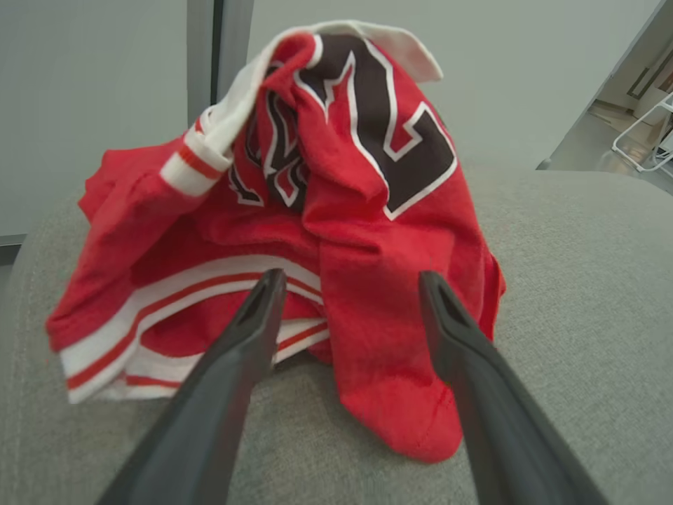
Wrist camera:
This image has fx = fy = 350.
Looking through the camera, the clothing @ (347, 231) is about 12.3 cm away.
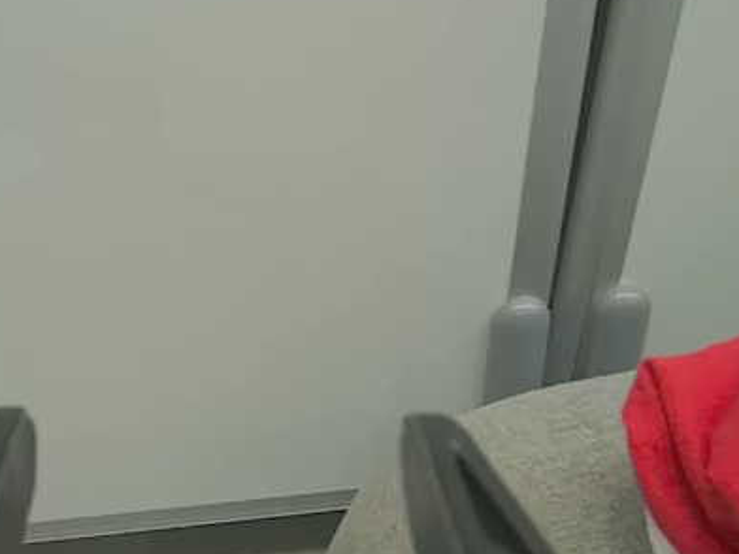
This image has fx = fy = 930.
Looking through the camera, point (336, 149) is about 57.2 cm away.
